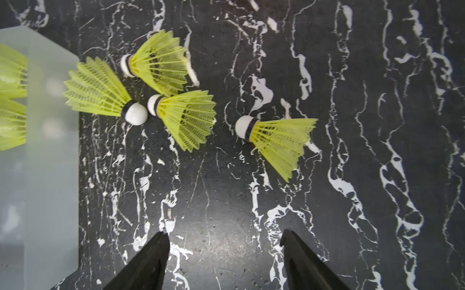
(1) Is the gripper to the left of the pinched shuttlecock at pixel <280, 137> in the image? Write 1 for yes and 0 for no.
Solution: 1
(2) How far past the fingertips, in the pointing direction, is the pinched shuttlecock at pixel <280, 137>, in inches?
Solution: 3.3
